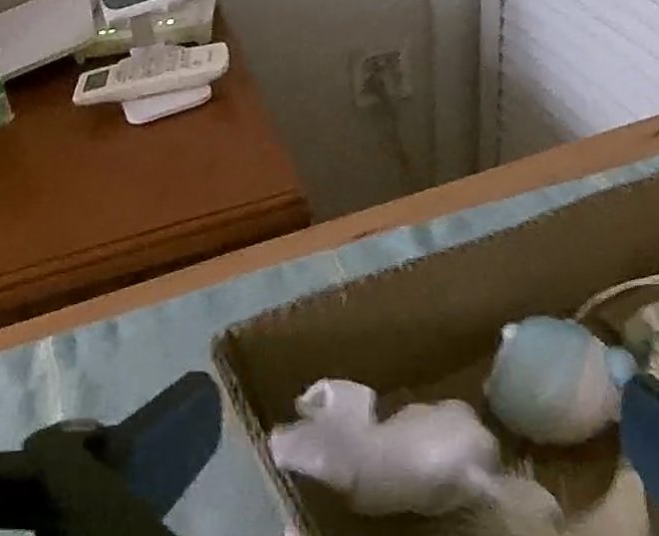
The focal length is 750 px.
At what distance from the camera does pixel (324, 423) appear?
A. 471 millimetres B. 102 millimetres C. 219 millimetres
C. 219 millimetres
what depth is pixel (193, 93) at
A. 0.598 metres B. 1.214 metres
A. 0.598 metres
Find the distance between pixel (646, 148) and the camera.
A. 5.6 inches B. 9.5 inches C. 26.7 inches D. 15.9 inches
D. 15.9 inches
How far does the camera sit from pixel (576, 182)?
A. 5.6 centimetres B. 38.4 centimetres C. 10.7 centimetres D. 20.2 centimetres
B. 38.4 centimetres
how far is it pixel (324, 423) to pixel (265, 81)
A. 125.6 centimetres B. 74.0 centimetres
B. 74.0 centimetres
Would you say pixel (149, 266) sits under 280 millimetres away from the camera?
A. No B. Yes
A. No
